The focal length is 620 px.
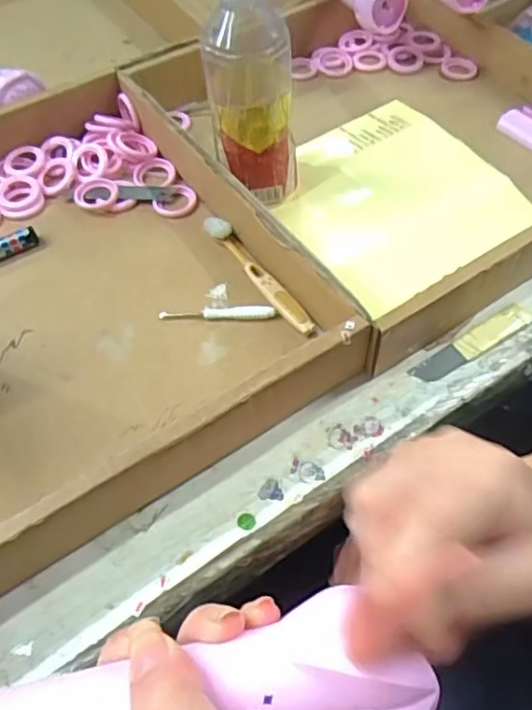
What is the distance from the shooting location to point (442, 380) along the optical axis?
0.430 m

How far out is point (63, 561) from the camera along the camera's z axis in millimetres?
367

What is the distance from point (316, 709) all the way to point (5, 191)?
49.2 centimetres

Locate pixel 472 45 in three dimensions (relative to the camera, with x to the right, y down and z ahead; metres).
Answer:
(0.213, -0.319, 0.619)

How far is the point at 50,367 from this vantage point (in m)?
0.441

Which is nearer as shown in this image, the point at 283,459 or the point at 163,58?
the point at 283,459

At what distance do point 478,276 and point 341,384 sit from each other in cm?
11.9

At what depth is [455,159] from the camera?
54.0cm

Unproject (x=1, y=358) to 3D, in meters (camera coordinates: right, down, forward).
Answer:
(-0.190, 0.002, 0.450)

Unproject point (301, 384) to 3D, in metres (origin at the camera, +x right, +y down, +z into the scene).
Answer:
(0.022, 0.018, 0.389)

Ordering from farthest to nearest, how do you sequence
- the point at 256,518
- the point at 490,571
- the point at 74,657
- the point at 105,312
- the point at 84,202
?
the point at 84,202 → the point at 105,312 → the point at 256,518 → the point at 74,657 → the point at 490,571

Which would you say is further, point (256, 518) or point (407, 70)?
point (407, 70)

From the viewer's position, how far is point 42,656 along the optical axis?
0.343m

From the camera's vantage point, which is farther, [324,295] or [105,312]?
[105,312]

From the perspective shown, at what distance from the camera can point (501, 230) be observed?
505 mm

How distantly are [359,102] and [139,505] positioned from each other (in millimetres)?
446

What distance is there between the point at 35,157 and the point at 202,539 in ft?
1.255

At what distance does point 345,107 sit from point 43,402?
1.331 feet

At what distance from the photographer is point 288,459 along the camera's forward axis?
400 millimetres

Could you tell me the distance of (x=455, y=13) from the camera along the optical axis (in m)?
0.614

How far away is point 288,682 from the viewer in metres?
0.191

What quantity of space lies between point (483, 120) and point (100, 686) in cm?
56.7

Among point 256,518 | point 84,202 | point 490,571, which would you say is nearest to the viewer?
point 490,571
